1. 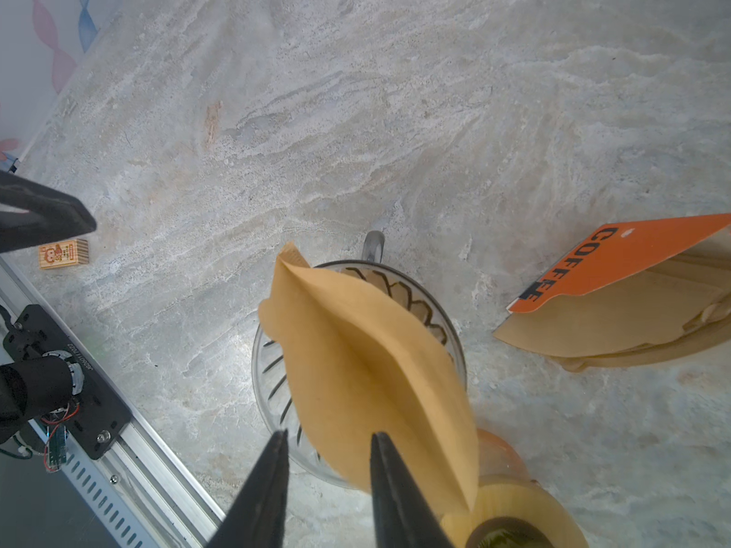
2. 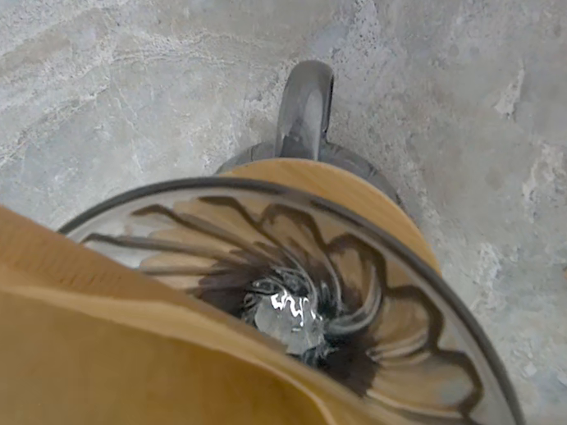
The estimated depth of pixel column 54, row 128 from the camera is 11.3 inches.
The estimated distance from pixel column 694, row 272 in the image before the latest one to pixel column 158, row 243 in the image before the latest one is 19.0 inches.
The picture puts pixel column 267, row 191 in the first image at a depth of 13.5 inches.
